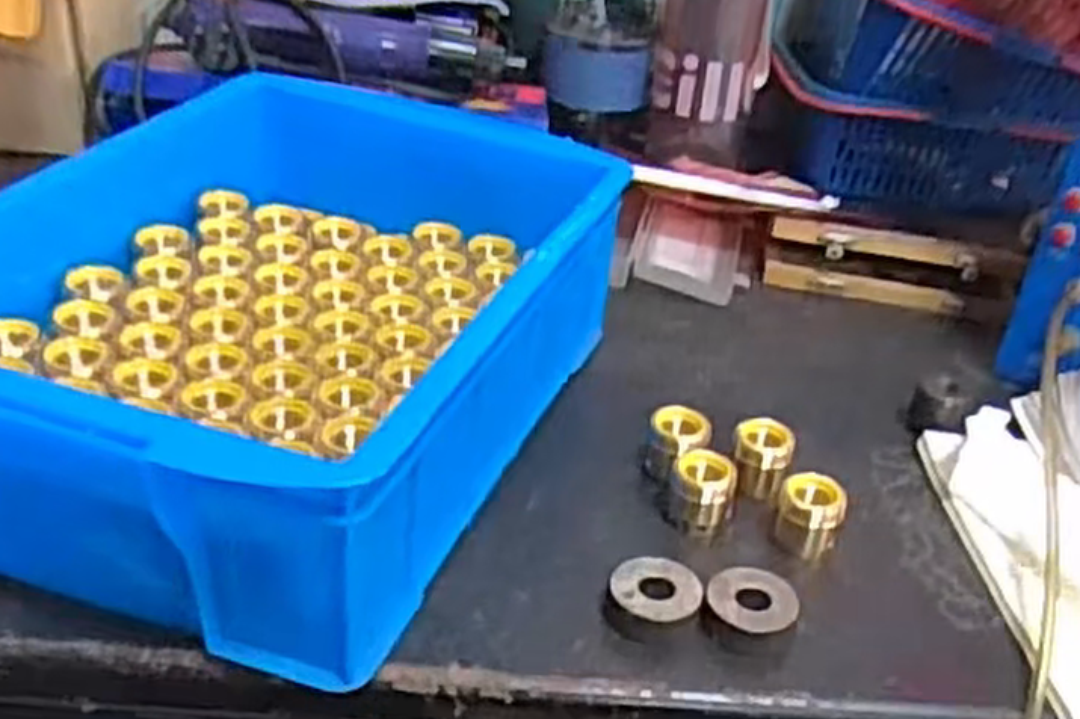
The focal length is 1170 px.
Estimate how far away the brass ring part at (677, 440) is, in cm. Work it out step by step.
Opposite edges: (663, 405), (663, 480)
Actual size ≈ 3.8 cm
Apparent size = 480 − 405 = 75 px
Depth = focal length × actual size / apparent size = 1170 × 3.8 / 75 = 59.3 cm
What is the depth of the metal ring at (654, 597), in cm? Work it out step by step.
Opposite edges: (604, 593), (703, 593)
Actual size ≈ 4.3 cm
Apparent size = 703 − 604 = 99 px
Depth = focal length × actual size / apparent size = 1170 × 4.3 / 99 = 50.8 cm
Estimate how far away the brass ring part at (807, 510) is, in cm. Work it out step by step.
Opposite edges: (810, 470), (811, 560)
Actual size ≈ 4.3 cm
Apparent size = √((811 − 810)² + (560 − 470)²) = 90 px
Depth = focal length × actual size / apparent size = 1170 × 4.3 / 90 = 55.9 cm
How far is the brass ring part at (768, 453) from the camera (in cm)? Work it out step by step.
Opposite edges: (762, 416), (762, 500)
Actual size ≈ 4.3 cm
Apparent size = 500 − 416 = 84 px
Depth = focal length × actual size / apparent size = 1170 × 4.3 / 84 = 59.9 cm
